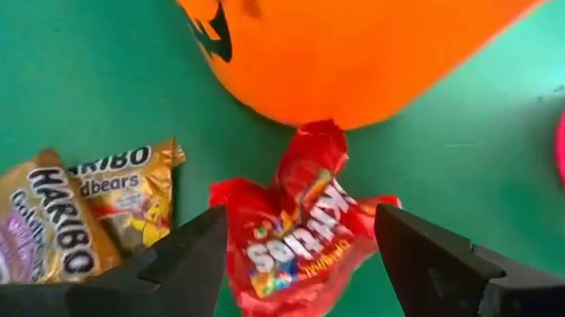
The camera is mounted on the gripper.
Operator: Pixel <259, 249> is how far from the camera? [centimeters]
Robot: 11.2 cm.
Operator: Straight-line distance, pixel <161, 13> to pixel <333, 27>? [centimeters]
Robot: 14.1 cm.
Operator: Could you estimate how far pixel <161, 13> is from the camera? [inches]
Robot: 6.9 in.
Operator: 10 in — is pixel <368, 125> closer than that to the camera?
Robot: Yes.
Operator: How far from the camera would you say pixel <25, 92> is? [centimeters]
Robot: 15.1 cm.
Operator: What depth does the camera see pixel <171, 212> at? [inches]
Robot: 5.2 in.
